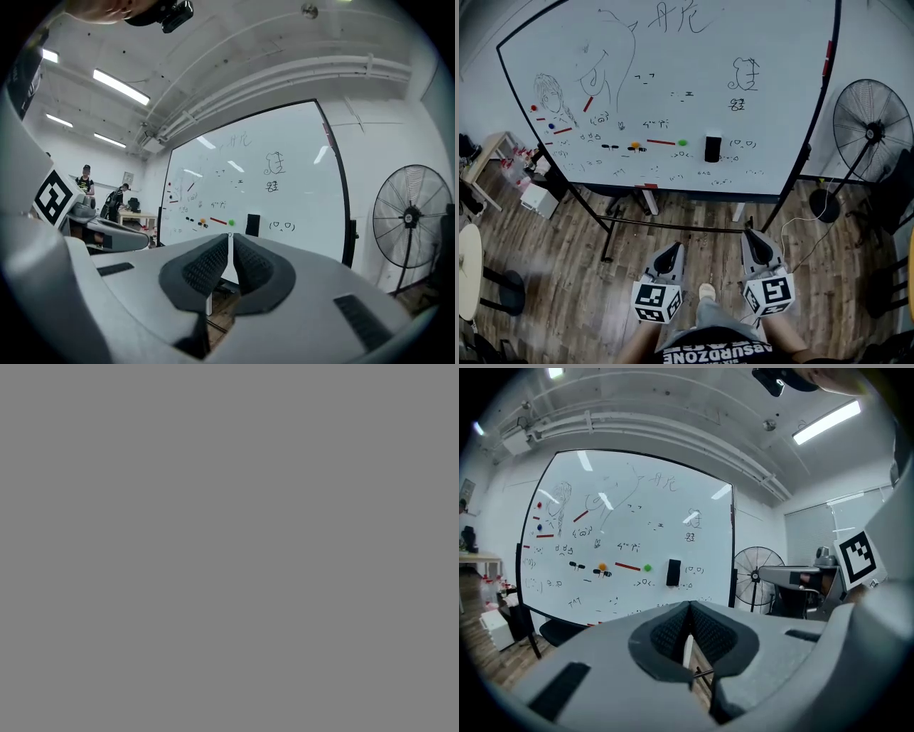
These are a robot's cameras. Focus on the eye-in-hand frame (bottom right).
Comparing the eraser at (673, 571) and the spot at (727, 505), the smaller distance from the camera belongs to the eraser at (673, 571).
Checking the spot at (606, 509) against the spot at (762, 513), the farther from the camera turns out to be the spot at (762, 513).
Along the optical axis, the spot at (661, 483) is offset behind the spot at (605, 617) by 14 centimeters.
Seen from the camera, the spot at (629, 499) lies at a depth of 42 centimeters.
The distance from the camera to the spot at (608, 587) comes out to 37 centimeters.
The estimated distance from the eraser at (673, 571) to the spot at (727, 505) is 51 centimeters.
